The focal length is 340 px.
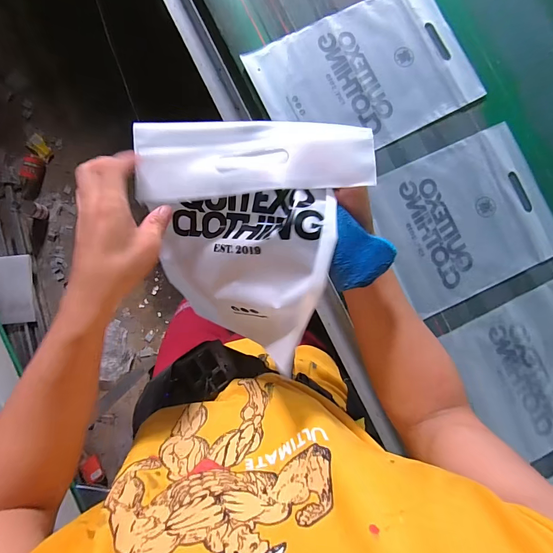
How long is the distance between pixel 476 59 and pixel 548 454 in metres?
0.69

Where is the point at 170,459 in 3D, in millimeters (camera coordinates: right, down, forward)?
(-104, 177, 340)

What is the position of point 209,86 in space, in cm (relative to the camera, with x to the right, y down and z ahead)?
(-11.6, -32.9, 56.1)

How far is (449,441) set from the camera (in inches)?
12.76

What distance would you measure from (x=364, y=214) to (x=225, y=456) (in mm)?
281

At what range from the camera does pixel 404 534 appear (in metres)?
0.22

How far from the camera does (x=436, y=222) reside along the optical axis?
1.955ft

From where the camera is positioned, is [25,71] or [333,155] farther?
[25,71]

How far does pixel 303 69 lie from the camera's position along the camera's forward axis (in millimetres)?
571

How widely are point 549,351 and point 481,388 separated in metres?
0.14

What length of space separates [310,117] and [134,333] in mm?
1126

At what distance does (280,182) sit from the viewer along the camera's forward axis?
13.49 inches

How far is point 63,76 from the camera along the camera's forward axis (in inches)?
54.11

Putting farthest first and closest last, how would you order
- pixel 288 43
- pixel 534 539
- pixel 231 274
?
pixel 288 43 > pixel 231 274 > pixel 534 539

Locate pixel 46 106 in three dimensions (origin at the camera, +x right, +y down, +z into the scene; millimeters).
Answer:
(-974, -721, 1347)

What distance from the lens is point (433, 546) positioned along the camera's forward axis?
21.3cm

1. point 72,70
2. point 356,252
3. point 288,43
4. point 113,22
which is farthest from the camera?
point 72,70

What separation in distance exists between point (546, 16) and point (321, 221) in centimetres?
66.6

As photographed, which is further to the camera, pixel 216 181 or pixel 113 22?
pixel 113 22

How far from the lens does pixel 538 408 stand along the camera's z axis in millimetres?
611

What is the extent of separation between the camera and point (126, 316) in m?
1.34

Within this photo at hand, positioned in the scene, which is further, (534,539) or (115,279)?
(115,279)

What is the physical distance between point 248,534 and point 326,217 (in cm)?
25.7
